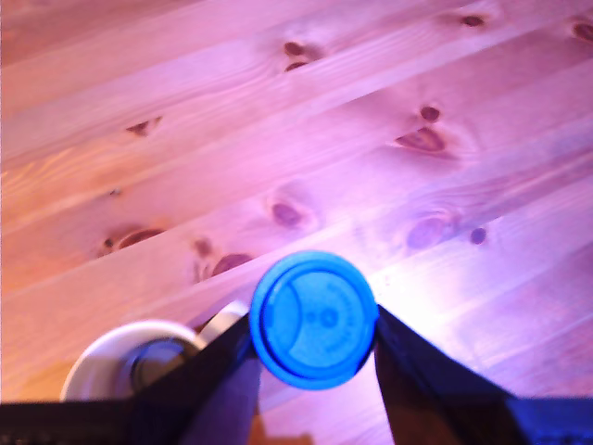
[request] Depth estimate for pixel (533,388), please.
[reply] 0.299 m.
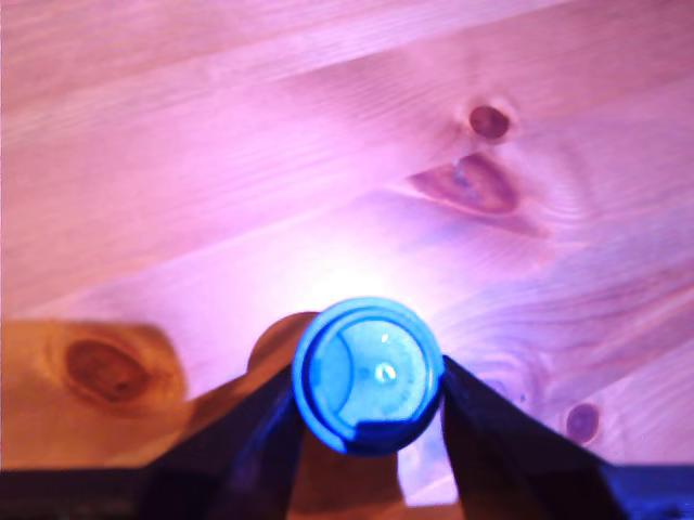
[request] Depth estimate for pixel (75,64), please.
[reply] 0.155 m.
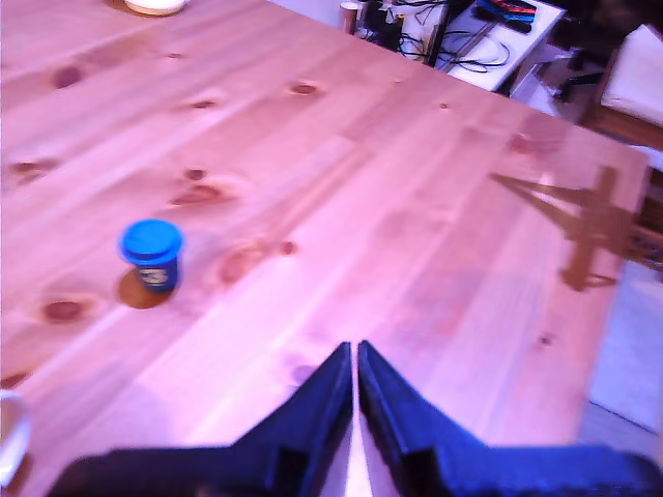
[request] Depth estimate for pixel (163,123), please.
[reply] 0.438 m.
